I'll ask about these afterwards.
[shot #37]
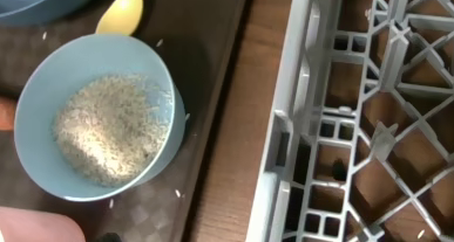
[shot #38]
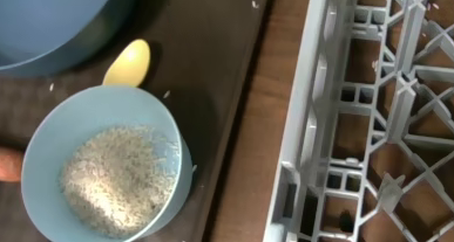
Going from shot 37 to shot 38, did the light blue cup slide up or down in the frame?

down

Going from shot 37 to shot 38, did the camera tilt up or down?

up

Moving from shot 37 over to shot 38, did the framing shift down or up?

up

